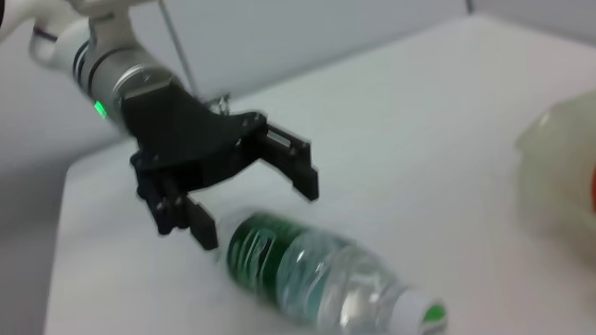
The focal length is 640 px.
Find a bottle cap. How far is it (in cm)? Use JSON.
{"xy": [419, 318], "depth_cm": 35.1}
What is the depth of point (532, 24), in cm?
79.8
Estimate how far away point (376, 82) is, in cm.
77.7
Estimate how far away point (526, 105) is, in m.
0.62
